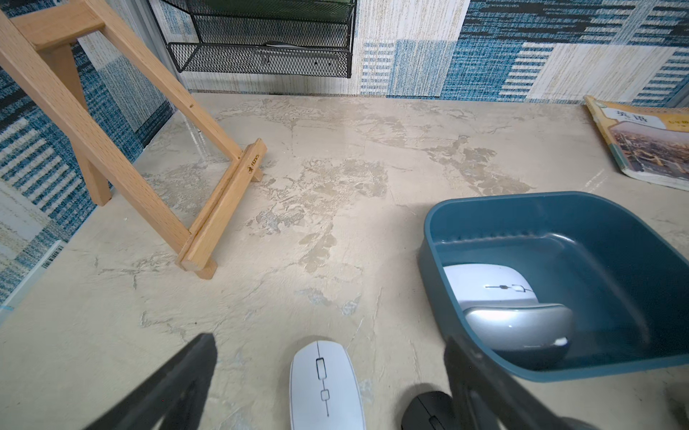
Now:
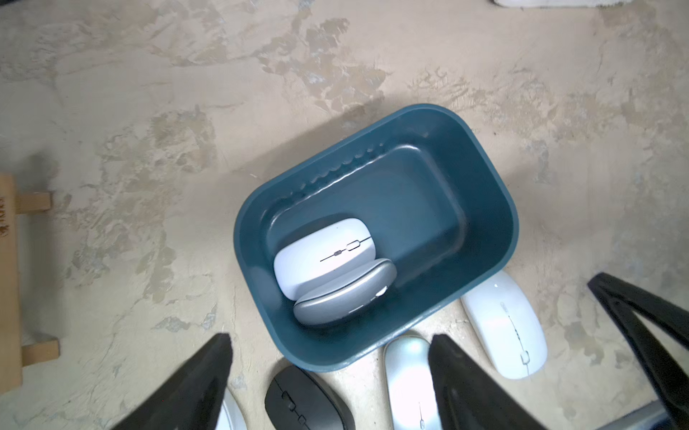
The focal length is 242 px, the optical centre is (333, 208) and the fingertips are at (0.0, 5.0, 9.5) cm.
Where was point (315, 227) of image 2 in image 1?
[476, 262]
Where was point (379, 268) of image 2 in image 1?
[556, 308]
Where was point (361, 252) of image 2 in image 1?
[526, 298]
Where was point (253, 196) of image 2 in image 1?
[442, 204]
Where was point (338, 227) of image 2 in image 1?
[501, 268]
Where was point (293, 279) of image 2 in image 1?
[461, 290]
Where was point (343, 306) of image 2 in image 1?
[518, 333]
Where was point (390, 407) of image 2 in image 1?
out of view
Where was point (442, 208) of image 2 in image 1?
[610, 302]
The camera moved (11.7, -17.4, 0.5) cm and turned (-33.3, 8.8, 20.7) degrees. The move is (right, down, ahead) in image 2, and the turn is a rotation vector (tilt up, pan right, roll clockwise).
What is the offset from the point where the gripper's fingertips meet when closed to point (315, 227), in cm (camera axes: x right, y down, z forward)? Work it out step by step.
Match in image 1: (476, 262)
Lens distortion: small
With the camera's turn undone = (476, 262) rotated by (33.3, -8.8, -20.7) degrees = (425, 70)
Shift in y = 70 - 227 = -157 px
Pixels from centre = 70 - 208 = -138 px
Depth = (focal length · move down - pixels from centre · move ahead) / shift = (242 · (-17.4) - (-138) · 0.5) / (-157) = (-4210.8 - (-69)) / (-157) = -4141.8 / (-157) = 26.4 cm
Right of the camera = (x - centre x) · depth / focal length = (315 - 333) · 26.4 / 242 = -2.0 cm
Down from the camera = (y - centre y) · depth / focal length = (227 - 208) · 26.4 / 242 = 2.1 cm
From the fingertips = (right, down, depth) - fingertips = (-2.0, 2.1, 26.4) - (0.0, 5.0, 9.5) = (-2.0, -2.9, 16.9) cm
Between the fingers? no
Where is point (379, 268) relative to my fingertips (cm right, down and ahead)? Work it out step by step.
Match in image 1: (556, 308)
Lens distortion: small
With the camera's turn undone = (556, 308) rotated by (33.3, -8.8, -20.7) degrees = (494, 90)
Shift in y = 90 - 268 = -178 px
Pixels from centre = 90 - 208 = -118 px
Depth = (focal length · move down - pixels from centre · move ahead) / shift = (242 · (-17.4) - (-118) · 0.5) / (-178) = (-4210.8 - (-59)) / (-178) = -4151.8 / (-178) = 23.3 cm
Right of the camera ≈ 4.4 cm
Down from the camera ≈ 5.4 cm
From the fingertips = (right, down, depth) - fingertips = (4.4, 5.4, 23.3) - (0.0, 5.0, 9.5) = (4.4, 0.4, 13.8) cm
Between the fingers? no
